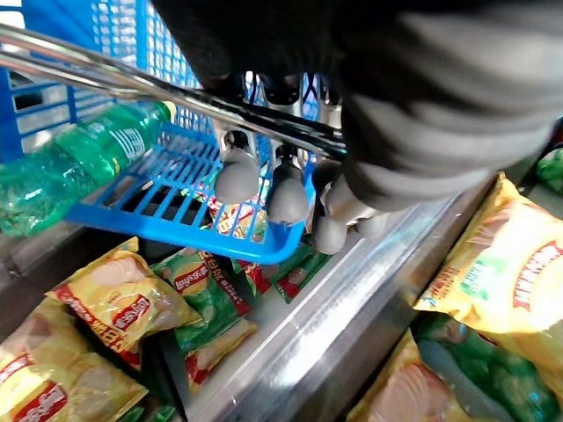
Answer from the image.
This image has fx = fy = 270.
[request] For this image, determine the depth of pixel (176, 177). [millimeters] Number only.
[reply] 306
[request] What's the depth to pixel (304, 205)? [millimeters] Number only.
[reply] 116
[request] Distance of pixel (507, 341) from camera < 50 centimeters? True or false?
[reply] True
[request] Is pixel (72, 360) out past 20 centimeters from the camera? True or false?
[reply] True
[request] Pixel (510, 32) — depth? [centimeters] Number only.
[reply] 3.9
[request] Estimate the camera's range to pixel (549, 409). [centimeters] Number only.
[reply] 30.1
